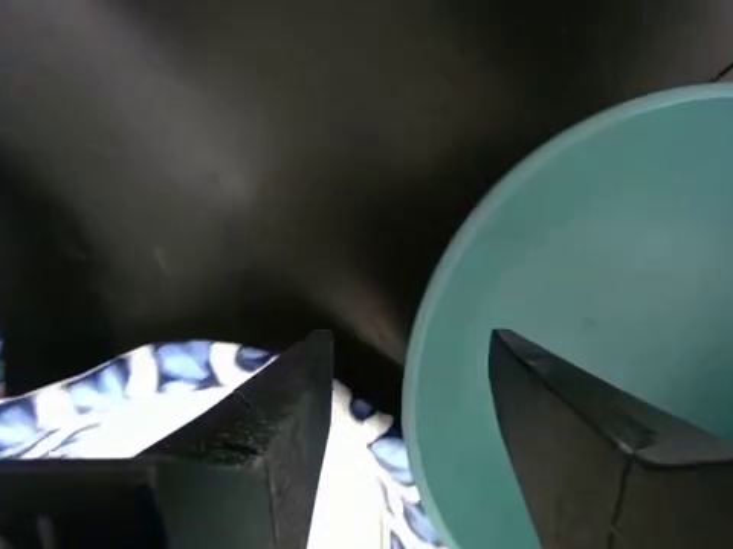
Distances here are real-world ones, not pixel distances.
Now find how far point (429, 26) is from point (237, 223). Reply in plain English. In the real scene, point (237, 223) and point (429, 26) are separated by 9.8 cm, point to point.
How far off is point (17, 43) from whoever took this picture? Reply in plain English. From the viewpoint of this photo, point (17, 43) is 17.6 cm away.
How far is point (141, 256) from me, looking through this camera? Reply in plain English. Point (141, 256) has a depth from the camera of 18.6 cm.
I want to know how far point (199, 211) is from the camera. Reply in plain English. Along the camera's viewing axis, point (199, 211) is 18.3 cm out.
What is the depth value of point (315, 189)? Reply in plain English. In this image, the depth of point (315, 189) is roughly 18.1 cm.
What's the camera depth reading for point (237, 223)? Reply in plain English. Point (237, 223) is at a depth of 18.3 cm.
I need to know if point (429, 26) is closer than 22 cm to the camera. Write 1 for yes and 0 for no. 1
